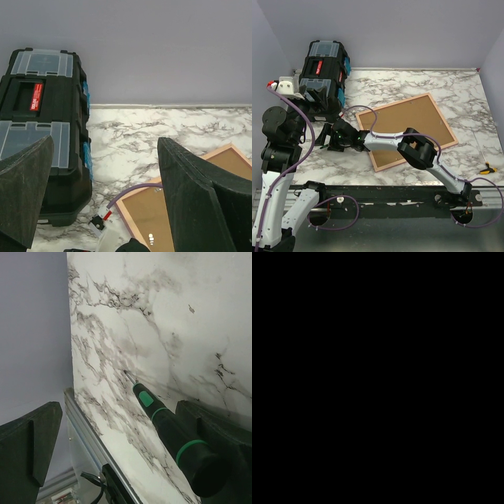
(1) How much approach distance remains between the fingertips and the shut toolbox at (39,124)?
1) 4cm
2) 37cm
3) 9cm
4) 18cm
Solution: 4
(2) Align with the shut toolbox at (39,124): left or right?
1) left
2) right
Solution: 1
